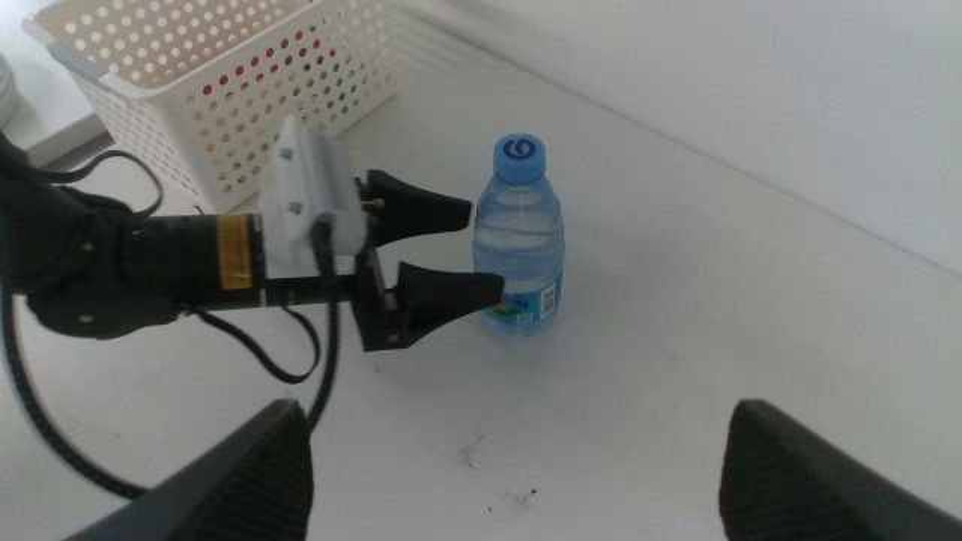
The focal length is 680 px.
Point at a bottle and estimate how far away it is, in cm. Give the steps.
Position in the image: (519, 241)
Edge pixels: (474, 235), (564, 235)
Apparent span = 564 - 474 = 90 px
Physical span ≈ 6.0 cm
Distance from the camera = focal length × physical span / apparent span = 680 × 6.0 / 90 = 45.3 cm
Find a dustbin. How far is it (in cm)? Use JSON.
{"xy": [226, 75], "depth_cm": 52.5}
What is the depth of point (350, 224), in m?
0.33
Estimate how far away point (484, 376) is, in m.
0.50
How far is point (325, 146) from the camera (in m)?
0.36
